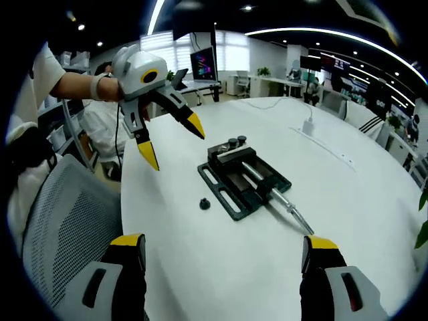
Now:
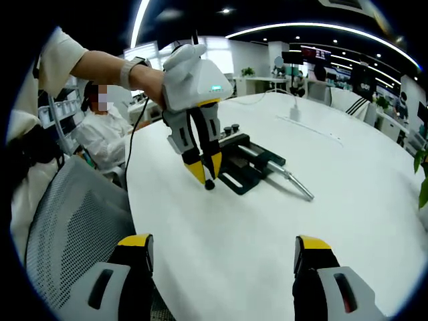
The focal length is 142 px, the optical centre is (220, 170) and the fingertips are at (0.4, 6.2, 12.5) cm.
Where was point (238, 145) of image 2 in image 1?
[242, 162]
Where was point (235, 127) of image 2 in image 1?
[241, 139]
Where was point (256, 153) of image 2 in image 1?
[261, 176]
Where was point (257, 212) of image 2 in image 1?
[251, 243]
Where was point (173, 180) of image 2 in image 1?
[168, 192]
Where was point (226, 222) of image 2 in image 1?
[217, 249]
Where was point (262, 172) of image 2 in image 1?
[264, 198]
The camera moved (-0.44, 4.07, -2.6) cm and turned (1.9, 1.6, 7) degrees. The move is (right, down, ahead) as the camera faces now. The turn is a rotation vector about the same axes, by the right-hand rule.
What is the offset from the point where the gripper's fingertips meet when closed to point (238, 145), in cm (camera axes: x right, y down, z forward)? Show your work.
In image 1: (242, 162)
Lens distortion: small
Without the rotation = (242, 162) rotated by (-1.9, -1.6, -7) degrees = (237, 164)
Parallax in y = 164 - 145 = 19 px
Pixels from centre = 164 - 170 = -6 px
Depth = (focal length × move down - pixels from centre × move ahead) / parallax = (142 × 4.07 - (-6) × (-2.6)) / 19 = (577.94 - 15.6) / 19 = 562.34 / 19 = 29.6 cm
Right of the camera = (x - centre x) × depth / focal length = (238 - 220) × 29.6 / 142 = 3.8 cm
Down from the camera = (y - centre y) × depth / focal length = (145 - 170) × 29.6 / 142 = -5.2 cm
From the fingertips = (right, down, depth) - fingertips = (3.8, -5.2, 29.6) - (0.4, 6.2, 12.5) = (3.4, -11.4, 17.1) cm
Would closing now pinch that exact spot? no
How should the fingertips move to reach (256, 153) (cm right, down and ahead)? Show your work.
In image 1: (261, 176)
Lens distortion: small
Without the rotation = (261, 176) rotated by (-1.9, -1.6, -7) degrees = (258, 176)
Parallax in y = 176 - 153 = 23 px
Pixels from centre = 176 - 170 = 6 px
Depth = (focal length × move down - pixels from centre × move ahead) / parallax = (142 × 4.07 - 6 × (-2.6)) / 23 = (577.94 - (-15.6)) / 23 = 593.54 / 23 = 25.8 cm
Right of the camera ≈ 6.7 cm
Down from the camera ≈ -3.2 cm
From the fingertips = (right, down, depth) - fingertips = (6.7, -3.2, 25.8) - (0.4, 6.2, 12.5) = (6.3, -9.4, 13.3) cm
Would closing now pinch that exact spot? no
